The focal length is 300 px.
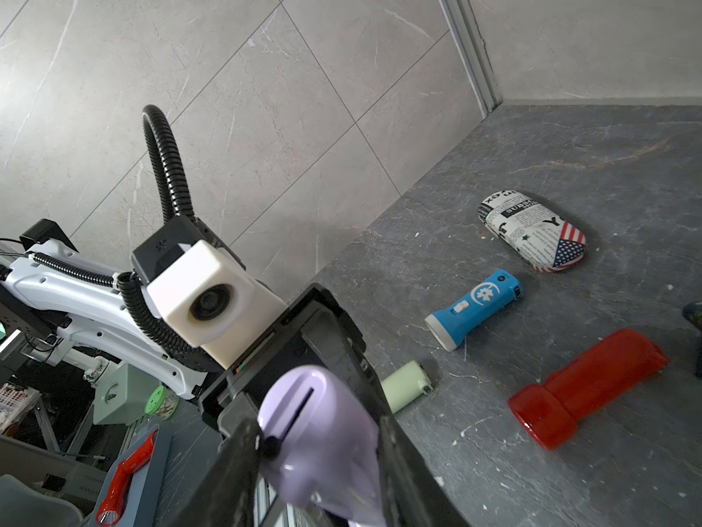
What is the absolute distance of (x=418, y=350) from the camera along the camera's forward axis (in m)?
0.425

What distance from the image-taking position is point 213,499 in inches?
2.24

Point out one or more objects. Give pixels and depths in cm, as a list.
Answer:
- grey chair (20, 506): 72.6 cm

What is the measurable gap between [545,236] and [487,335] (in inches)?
5.13

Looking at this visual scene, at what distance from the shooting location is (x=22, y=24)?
16.86 inches

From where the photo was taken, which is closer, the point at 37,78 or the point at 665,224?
the point at 665,224

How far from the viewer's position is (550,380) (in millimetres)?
287

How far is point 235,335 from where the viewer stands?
0.535 ft

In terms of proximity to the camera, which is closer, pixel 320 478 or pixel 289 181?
pixel 320 478

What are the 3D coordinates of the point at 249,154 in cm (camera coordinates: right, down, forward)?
(-22.3, -22.2, 62.4)

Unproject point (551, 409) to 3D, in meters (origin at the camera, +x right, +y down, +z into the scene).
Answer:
(0.169, 0.116, 0.270)

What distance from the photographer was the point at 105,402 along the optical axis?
0.768m

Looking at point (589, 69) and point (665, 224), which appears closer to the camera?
point (665, 224)

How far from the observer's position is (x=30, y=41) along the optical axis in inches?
17.28

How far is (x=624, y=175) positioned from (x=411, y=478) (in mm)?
492

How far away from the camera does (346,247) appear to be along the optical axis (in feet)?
2.350

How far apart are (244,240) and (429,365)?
0.502m

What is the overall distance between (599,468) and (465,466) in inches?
4.18
